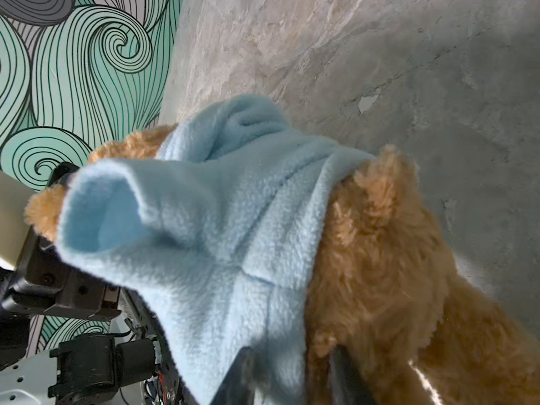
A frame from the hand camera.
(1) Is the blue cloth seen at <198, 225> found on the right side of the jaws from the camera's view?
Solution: Nope
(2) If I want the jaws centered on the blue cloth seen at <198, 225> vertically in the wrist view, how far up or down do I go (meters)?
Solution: Offset is 0.039 m up.
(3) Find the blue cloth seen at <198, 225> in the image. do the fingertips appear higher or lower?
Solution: In the image, the fingertips appear lower than the blue cloth seen at <198, 225>.
